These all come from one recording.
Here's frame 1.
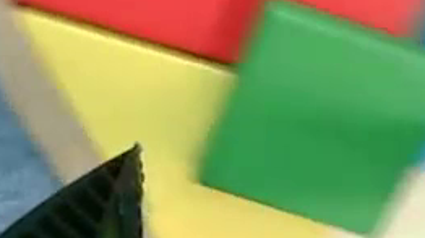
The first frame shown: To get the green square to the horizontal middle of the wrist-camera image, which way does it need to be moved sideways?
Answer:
left
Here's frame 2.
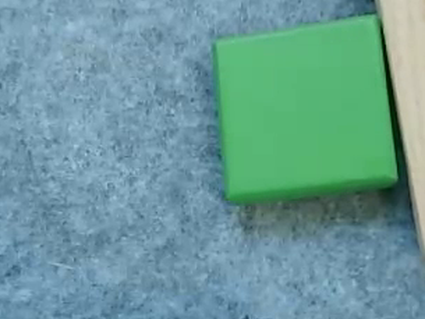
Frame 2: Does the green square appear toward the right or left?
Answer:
right
